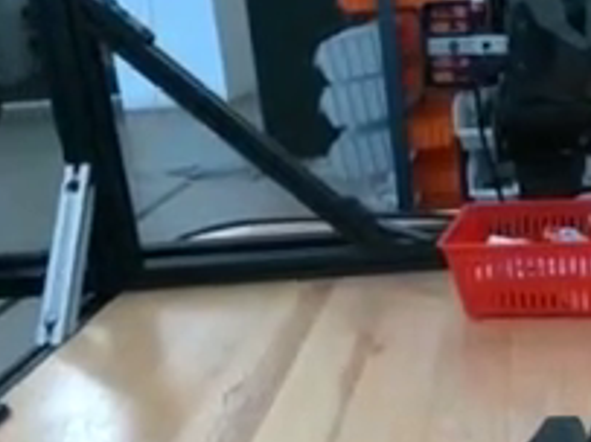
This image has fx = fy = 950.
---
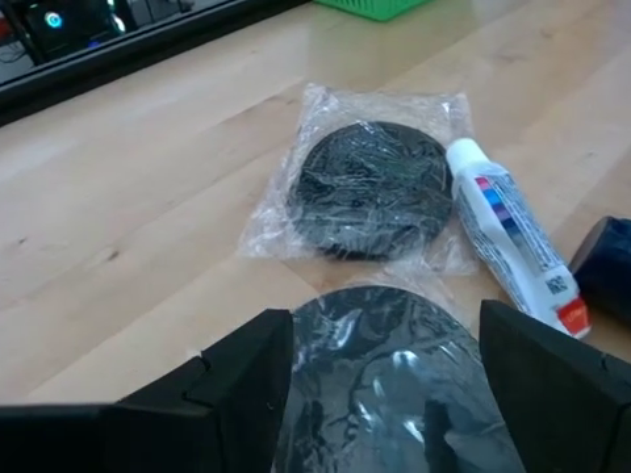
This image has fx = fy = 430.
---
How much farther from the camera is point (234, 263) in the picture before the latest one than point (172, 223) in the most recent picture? 61.7 centimeters
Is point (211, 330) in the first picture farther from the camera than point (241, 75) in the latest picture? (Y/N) Y
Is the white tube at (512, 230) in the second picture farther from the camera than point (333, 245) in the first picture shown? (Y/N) N
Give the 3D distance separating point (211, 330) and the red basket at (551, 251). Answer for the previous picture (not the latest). 25.8 centimeters
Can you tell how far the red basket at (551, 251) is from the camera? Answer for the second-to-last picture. 62.2 centimeters
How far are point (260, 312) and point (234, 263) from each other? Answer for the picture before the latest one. 8.8 centimeters
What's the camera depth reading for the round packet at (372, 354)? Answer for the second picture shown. 12.9 centimeters
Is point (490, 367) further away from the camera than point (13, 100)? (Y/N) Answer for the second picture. N
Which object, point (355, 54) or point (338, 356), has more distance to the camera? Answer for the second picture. point (355, 54)
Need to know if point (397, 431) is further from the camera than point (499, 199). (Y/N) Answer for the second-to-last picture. N
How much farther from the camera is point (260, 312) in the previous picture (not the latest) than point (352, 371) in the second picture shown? 61.5 centimeters
